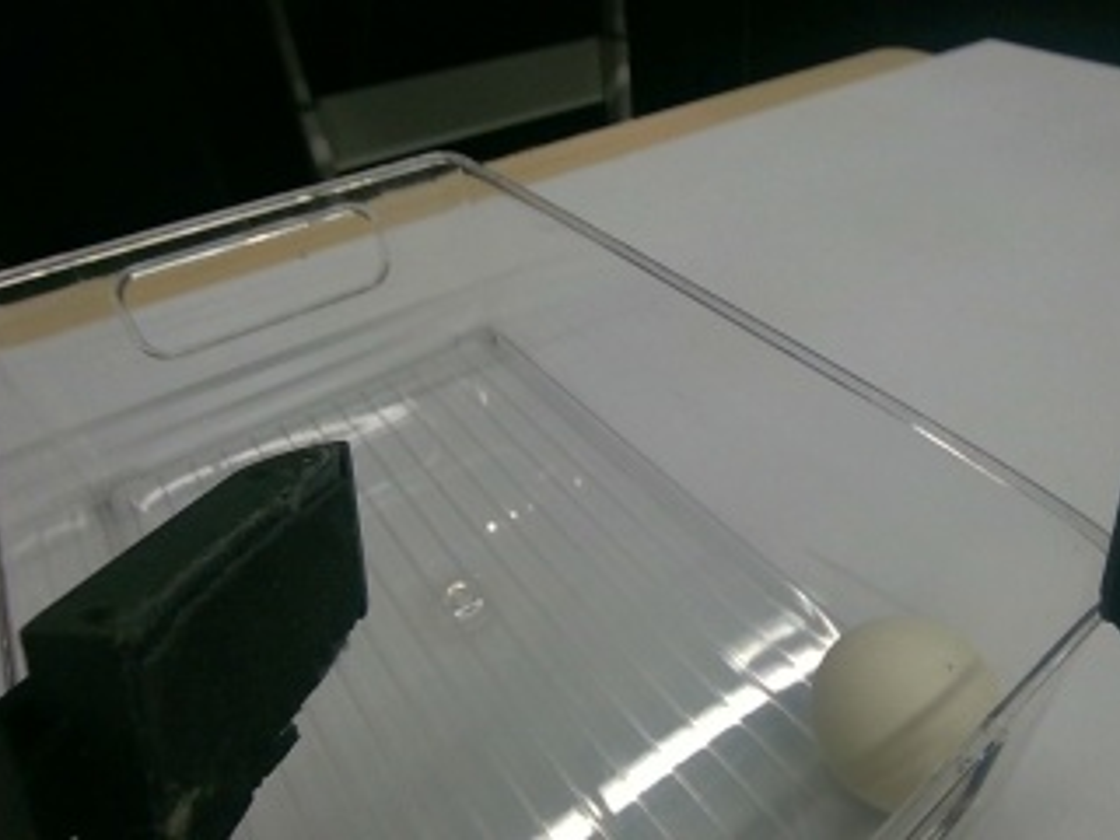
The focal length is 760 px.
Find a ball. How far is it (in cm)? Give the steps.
Pixel: (901, 705)
Endpoints: (828, 768), (953, 635)
Apparent span = √((953 - 828)² + (768 - 635)²) = 183 px
Real span ≈ 3.8 cm
Distance = focal length × real span / apparent span = 760 × 3.8 / 183 = 15.8 cm
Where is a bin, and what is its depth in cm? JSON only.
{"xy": [502, 579], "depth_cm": 22.2}
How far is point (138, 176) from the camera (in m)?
1.186
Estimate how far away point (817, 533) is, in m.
0.227
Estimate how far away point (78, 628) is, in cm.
5.3
